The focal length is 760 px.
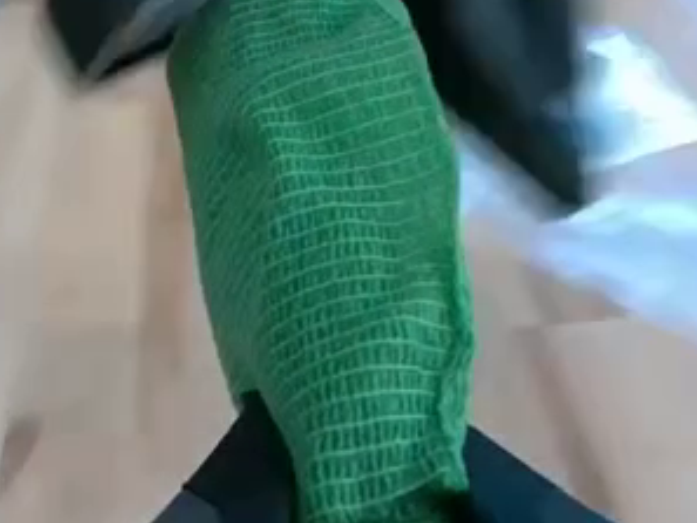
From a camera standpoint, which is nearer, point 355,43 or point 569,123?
point 355,43

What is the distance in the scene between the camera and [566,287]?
29.4 cm

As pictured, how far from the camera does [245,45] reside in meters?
0.10

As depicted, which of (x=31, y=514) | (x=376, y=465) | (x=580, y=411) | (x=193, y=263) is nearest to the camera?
(x=376, y=465)

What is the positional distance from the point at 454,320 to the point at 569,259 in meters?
0.23

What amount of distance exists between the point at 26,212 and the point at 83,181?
0.095ft

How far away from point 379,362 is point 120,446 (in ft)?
0.59

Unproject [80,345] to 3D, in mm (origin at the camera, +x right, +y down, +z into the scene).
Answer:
(-96, 30, 265)

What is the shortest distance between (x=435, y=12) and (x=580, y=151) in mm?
47

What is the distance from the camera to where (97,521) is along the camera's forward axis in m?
0.22

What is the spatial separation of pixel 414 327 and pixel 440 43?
10.6 cm

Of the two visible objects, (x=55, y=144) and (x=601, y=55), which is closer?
(x=55, y=144)

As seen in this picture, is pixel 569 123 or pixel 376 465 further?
pixel 569 123

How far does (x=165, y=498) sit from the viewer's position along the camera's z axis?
0.22 metres

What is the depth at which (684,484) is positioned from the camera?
23.5 centimetres

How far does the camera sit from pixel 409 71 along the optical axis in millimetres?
101

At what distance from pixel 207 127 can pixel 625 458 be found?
0.628 feet

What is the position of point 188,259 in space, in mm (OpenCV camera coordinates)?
(-64, -1, 300)

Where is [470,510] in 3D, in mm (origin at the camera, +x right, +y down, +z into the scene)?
(12, 24, 73)

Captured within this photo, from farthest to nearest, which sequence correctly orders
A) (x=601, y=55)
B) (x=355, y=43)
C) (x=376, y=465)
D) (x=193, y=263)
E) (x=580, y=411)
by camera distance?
(x=601, y=55)
(x=193, y=263)
(x=580, y=411)
(x=355, y=43)
(x=376, y=465)

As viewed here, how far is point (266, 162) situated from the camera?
0.302 feet

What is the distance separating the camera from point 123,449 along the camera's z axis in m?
0.23

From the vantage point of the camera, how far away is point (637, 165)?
35.3 cm
